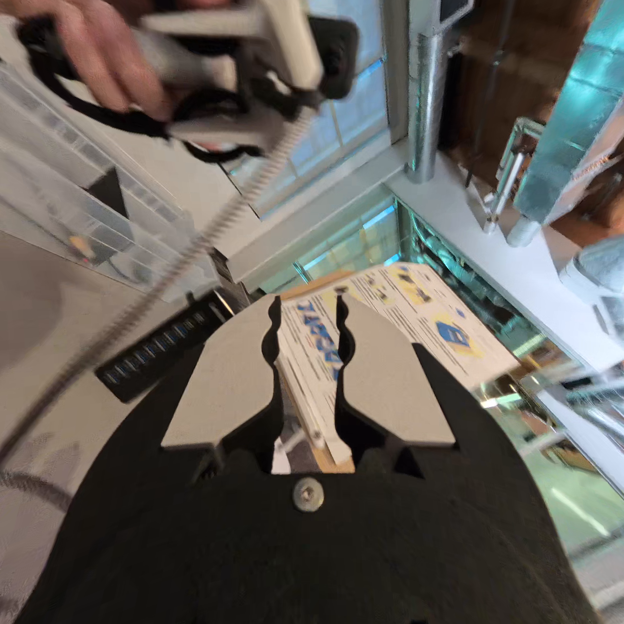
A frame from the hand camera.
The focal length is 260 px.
Who's farther from the camera here, the surface at <61, 149> or the surface at <240, 306>? Return JSON.
Answer:
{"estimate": "surface at <240, 306>"}
Who's farther from the camera here, the surface at <274, 281> or the surface at <261, 84>? Return JSON.
Answer:
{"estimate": "surface at <274, 281>"}
Who's farther from the camera here, the surface at <470, 5> or the surface at <266, 251>? Return JSON.
Answer:
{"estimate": "surface at <266, 251>"}
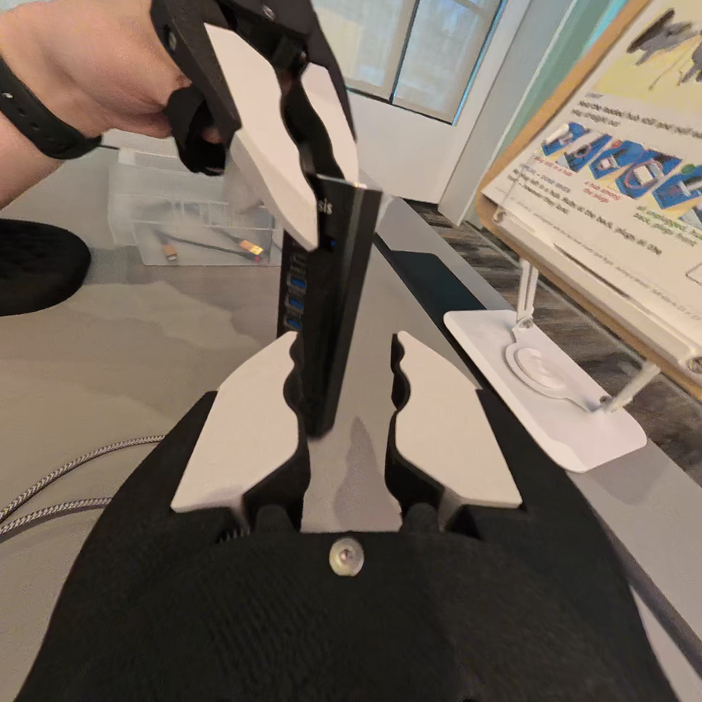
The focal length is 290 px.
Who's farther from the camera here, the surface at <398, 68> or the surface at <53, 61>? Return JSON.
Answer:
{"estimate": "surface at <398, 68>"}
Who's farther from the camera here, the surface at <404, 233> or the surface at <580, 39>? Return JSON.
Answer:
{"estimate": "surface at <580, 39>"}
Who's farther from the camera here, the surface at <173, 381> or the surface at <365, 29>? Return JSON.
Answer:
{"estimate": "surface at <365, 29>"}
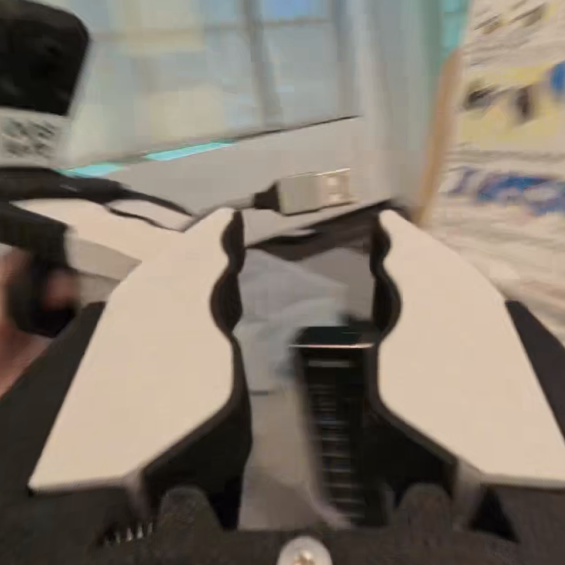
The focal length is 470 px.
Who's farther from the camera here, the surface at <155, 499> or the surface at <332, 72>? Return JSON.
Answer:
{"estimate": "surface at <332, 72>"}
Who's farther from the camera here, the surface at <435, 266> or the surface at <476, 36>? Return JSON.
Answer:
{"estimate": "surface at <476, 36>"}
Who's farther from the camera here, the surface at <482, 397> or the surface at <214, 8>? Return JSON.
Answer:
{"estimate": "surface at <214, 8>"}
